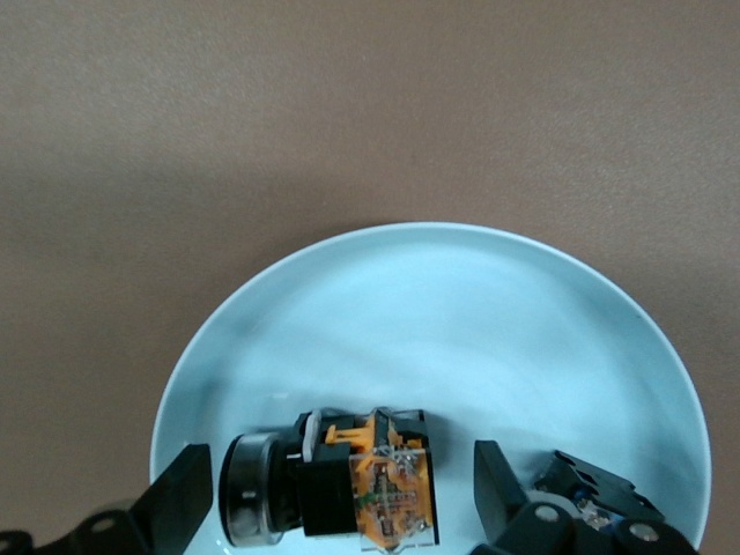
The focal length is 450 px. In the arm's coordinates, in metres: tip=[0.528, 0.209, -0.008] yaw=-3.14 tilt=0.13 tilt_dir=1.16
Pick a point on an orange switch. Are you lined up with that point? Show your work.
Orange switch: at (348, 476)
Going straight down, the gripper lands at: (345, 452)
Offset right in the image ≈ 0.004 m
Offset up in the image ≈ 0.010 m, after correcting for the viewing angle (in raw pixels, the point is below the landing spot)
Image right, in the arm's axes = (cos(yaw), sin(yaw)) = (cos(-3.14), sin(-3.14)) = (-1.000, -0.002)
Image up, in the arm's axes = (-sin(yaw), cos(yaw)) = (0.002, -1.000)
Move = offset right * image right + offset up * image up = 0.004 * (-1.000, -0.002) + 0.010 * (0.002, -1.000) = (-0.004, -0.010) m
Target = tip + move = (0.528, 0.209) + (-0.004, -0.010) = (0.524, 0.199) m
Distance to move = sqrt((-0.004)^2 + (-0.010)^2) = 0.011 m
Lined up (within 0.02 m)? 0.011 < 0.02, so yes
